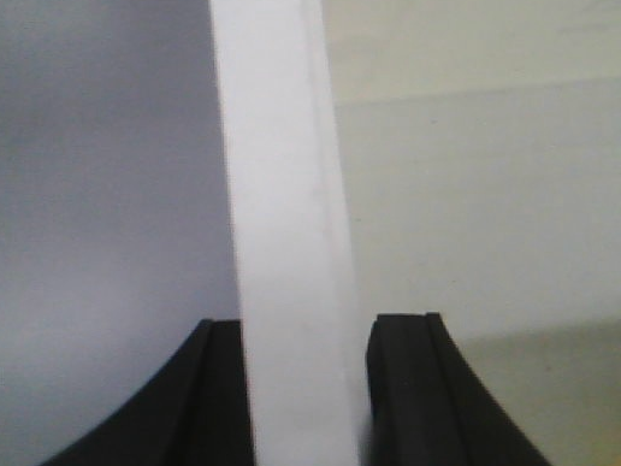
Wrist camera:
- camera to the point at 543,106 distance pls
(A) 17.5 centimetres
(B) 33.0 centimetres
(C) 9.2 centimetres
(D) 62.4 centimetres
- (B)
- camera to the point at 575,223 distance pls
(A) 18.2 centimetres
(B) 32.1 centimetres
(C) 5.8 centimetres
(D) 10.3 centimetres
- (B)
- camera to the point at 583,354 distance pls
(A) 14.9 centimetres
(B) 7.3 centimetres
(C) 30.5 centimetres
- (C)
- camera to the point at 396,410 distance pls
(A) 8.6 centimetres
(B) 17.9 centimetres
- (A)
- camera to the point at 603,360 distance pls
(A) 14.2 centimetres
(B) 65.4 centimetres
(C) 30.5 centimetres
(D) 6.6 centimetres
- (C)
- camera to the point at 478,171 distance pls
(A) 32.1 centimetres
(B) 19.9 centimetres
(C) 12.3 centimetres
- (A)
